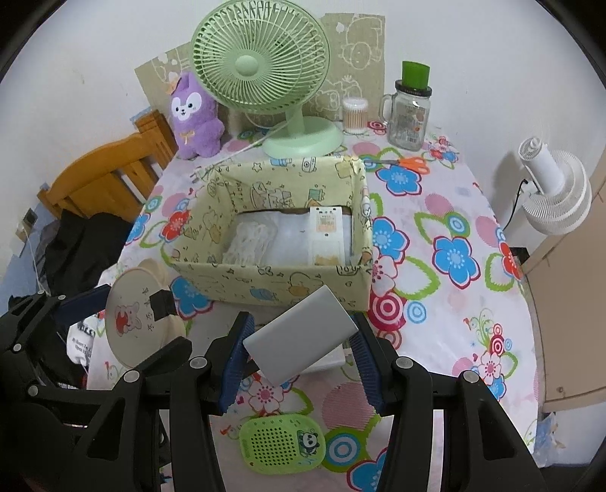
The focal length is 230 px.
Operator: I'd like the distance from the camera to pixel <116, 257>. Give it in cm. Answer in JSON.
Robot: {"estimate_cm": 66.1}
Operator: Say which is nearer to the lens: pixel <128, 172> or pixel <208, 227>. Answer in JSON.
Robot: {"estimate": "pixel <208, 227>"}
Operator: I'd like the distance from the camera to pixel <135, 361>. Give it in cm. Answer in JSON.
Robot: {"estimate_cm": 11.5}
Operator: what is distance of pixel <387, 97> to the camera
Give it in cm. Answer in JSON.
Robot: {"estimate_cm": 35.8}
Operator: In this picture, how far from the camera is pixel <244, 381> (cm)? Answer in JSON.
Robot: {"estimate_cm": 23.6}
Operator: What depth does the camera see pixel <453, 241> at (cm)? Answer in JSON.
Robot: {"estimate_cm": 29.1}
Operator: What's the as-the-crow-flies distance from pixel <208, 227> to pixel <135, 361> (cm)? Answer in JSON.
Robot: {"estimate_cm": 18.7}
